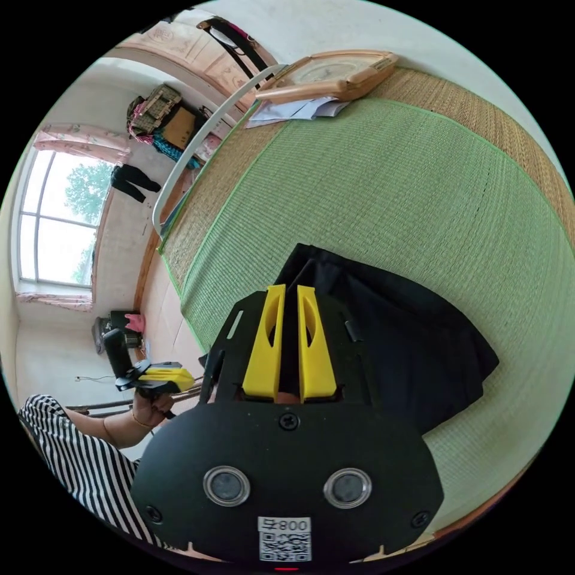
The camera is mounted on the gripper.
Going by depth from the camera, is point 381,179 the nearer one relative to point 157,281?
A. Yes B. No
A
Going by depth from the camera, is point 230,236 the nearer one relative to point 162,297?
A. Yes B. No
A
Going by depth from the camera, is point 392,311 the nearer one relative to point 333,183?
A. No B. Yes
B
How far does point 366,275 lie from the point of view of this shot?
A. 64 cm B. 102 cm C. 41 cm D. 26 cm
D
